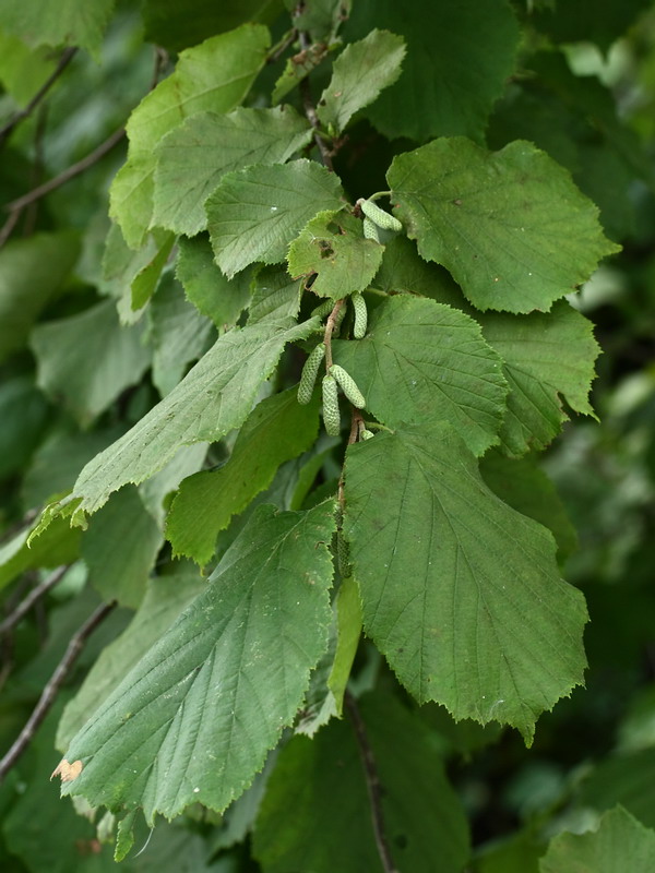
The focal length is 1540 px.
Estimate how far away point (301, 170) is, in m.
0.50
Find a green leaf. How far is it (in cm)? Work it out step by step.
Position in the image: (217, 676)
Endpoints: (119, 809), (333, 507)
Size in pixels = √((333 − 119)² + (809 − 507)²) = 370 px
Actual size ≈ 10.5 cm
Distance from the camera = focal length × actual size / size in pixels = 1540 × 10.5 / 370 = 43.7 cm
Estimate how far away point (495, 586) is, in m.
0.43
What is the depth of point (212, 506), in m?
0.47
